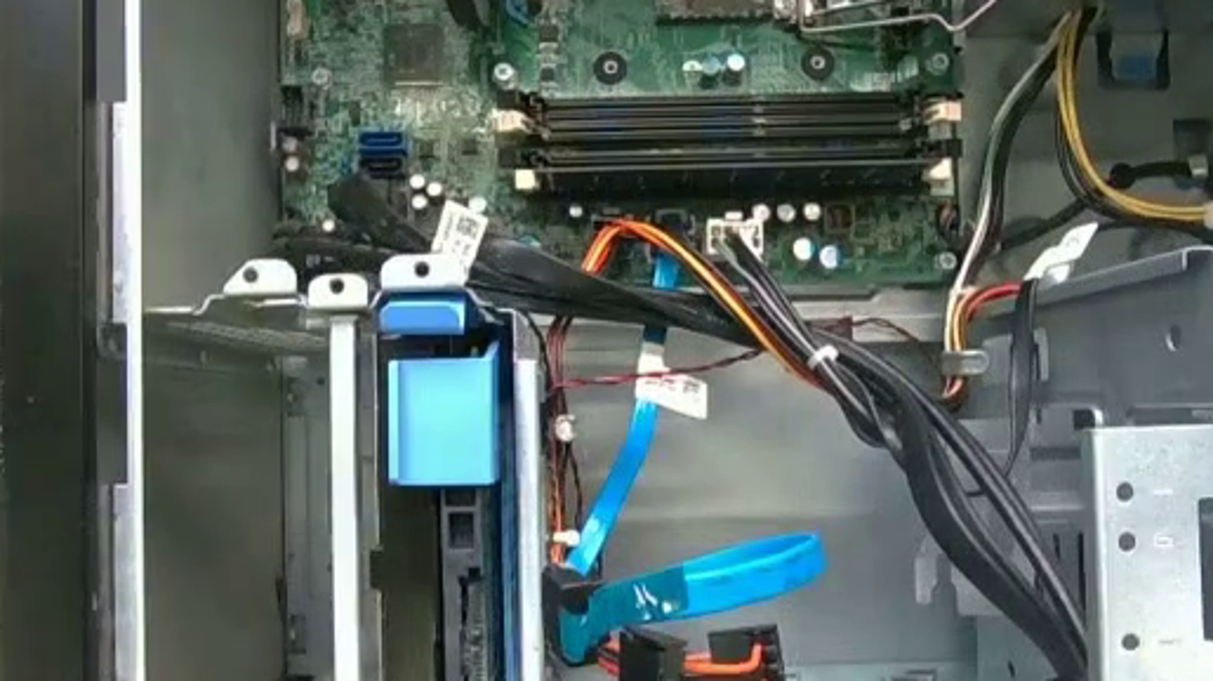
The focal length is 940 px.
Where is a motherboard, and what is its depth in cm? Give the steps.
Position in the image: (545, 34)
Opposite edges: (283, 45), (955, 45)
Size in the image = 955 - 283 = 672 px
True size ≈ 24.3 cm
Distance = focal length · true size / size in the image = 940 · 24.3 / 672 = 34.0 cm
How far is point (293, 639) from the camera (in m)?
0.34
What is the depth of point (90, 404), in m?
0.18
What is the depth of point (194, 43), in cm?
25.4
